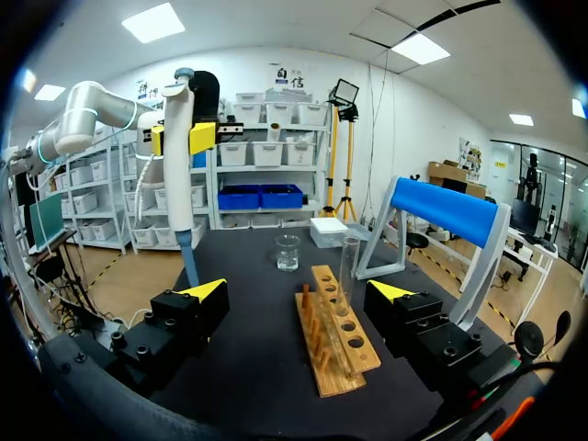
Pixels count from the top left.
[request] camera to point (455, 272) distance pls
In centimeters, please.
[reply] That's 161.4cm.
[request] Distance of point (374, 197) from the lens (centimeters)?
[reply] The depth is 272.9cm.
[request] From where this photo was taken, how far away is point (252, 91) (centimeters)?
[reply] It's roughly 200.6cm from the lens.
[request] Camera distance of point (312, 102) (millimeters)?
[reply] Point (312, 102) sits about 2176mm away.
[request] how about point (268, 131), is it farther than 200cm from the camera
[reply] no
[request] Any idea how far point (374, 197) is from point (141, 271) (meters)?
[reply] Roughly 3.172m in a straight line.
